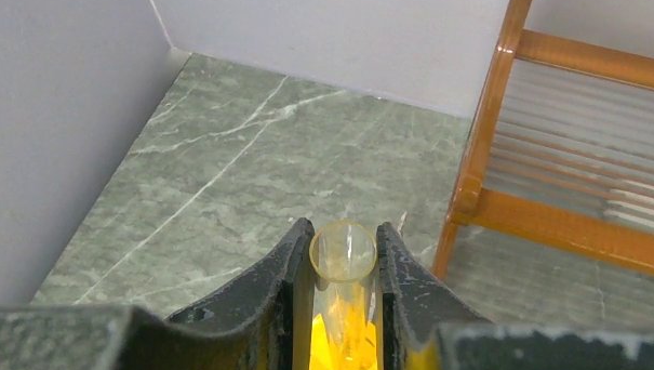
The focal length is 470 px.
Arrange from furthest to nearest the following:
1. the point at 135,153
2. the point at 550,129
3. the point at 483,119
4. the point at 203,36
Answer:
the point at 203,36 > the point at 135,153 > the point at 550,129 > the point at 483,119

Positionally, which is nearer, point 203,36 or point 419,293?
point 419,293

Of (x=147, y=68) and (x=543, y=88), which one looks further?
(x=147, y=68)

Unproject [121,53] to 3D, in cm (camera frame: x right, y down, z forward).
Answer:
(-20.5, -13.2, 48.4)

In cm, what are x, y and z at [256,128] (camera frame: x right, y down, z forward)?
(-7.0, -5.8, 48.1)

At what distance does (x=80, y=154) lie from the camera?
0.465 m

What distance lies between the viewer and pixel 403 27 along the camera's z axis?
0.400 meters

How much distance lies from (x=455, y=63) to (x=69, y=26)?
13.29 inches

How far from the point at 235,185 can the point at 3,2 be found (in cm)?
22.1

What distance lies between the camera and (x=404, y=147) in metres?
0.453

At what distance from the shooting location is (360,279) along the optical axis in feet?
0.410

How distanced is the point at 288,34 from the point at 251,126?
0.099 metres

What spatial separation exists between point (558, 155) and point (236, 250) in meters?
0.298

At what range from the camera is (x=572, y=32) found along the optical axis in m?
0.313

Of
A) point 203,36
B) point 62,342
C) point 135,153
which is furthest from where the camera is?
point 203,36

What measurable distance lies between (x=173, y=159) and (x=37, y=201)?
4.68 inches

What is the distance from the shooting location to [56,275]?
0.428 meters

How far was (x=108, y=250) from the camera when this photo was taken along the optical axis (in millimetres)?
434

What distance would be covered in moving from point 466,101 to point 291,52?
0.609ft

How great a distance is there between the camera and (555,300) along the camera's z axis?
0.370m

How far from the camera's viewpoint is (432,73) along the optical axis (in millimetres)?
434

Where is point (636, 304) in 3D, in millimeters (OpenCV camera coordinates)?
(254, 98, 361)

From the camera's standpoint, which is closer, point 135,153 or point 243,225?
point 243,225
